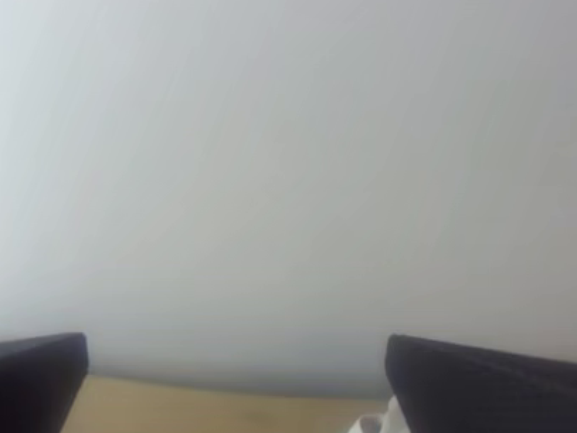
The point at (169, 351) is less than 100 cm from camera, true? True or false?
true
closest to cam between the point at (186, 352) and the point at (244, 26)?
The nearer one is the point at (244, 26).
What's the range from the camera to the point at (454, 178)?
The point at (454, 178) sits about 58.8 cm away.
